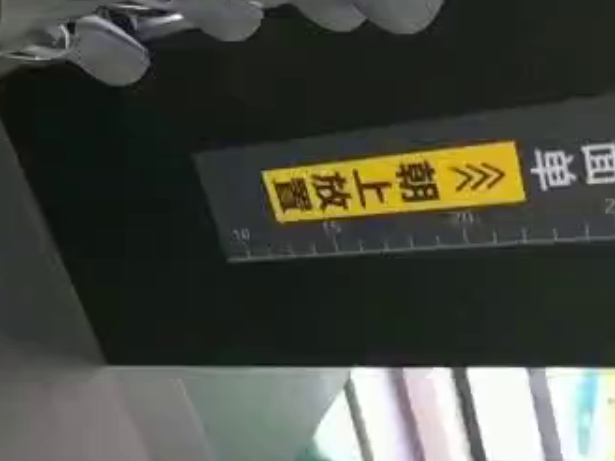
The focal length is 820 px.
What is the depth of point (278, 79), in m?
0.267
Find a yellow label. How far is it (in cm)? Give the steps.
Location: (449, 178)
Edge pixels: (268, 196), (520, 171)
Span in pixels = sqrt((520 - 268)**2 + (196 - 171)**2) = 253 px
Physical span ~ 8.4 cm
Depth = focal length * physical span / span in pixels = 820 * 8.4 / 253 = 27.2 cm
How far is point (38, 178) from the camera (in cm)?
33.3
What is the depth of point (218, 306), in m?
0.318
